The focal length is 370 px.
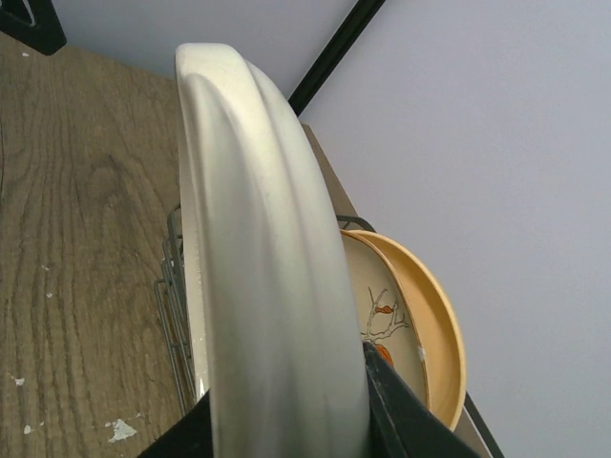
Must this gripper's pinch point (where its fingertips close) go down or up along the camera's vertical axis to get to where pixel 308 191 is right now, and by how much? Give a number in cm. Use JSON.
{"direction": "up", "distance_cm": 4.2}

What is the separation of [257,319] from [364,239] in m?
0.24

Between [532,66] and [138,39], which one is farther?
[138,39]

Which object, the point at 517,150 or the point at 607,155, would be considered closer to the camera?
the point at 607,155

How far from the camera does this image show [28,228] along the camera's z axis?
1.055 ft

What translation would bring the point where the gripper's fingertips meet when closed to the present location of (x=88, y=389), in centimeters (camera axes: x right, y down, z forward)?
(-16.3, 8.6, 18.1)

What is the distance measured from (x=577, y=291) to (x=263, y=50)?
0.63 meters

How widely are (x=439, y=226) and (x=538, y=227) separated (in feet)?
0.45

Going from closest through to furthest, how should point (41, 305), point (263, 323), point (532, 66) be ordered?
1. point (263, 323)
2. point (41, 305)
3. point (532, 66)

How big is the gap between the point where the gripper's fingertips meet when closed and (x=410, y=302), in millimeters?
184

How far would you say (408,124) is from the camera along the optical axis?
62.0cm

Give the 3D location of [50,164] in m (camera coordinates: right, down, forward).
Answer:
(-0.256, -0.065, 0.372)

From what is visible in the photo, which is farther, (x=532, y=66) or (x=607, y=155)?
(x=532, y=66)

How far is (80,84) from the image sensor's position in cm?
46.7

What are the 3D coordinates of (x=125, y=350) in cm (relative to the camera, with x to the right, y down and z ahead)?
(-14.9, 10.2, 30.9)

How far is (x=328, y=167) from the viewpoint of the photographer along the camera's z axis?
0.74 metres

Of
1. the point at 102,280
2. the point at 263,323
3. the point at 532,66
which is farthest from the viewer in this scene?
the point at 532,66

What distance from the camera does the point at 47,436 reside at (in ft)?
0.81

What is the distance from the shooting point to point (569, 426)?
0.44m

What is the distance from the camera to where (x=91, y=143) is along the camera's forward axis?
420 mm

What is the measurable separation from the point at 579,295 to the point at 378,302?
317 mm

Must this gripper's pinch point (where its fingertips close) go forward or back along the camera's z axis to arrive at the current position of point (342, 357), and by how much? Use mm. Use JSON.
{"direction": "back", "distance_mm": 27}

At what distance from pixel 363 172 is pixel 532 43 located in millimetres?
311

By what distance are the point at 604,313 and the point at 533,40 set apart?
13.86 inches

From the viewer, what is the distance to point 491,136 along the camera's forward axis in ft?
1.70

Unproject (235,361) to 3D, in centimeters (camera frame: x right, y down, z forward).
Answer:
(-1.2, 2.2, 6.3)

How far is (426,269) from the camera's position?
0.27 m
